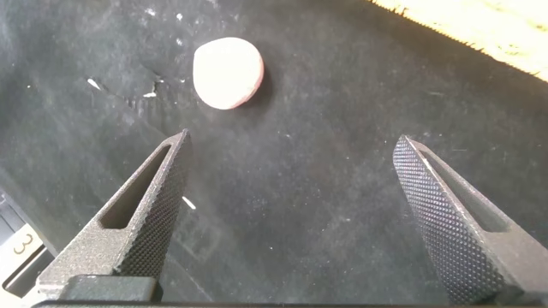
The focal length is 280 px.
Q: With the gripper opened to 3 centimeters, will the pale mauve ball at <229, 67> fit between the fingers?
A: No
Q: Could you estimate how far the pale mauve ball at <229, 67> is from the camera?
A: 25.4 centimeters
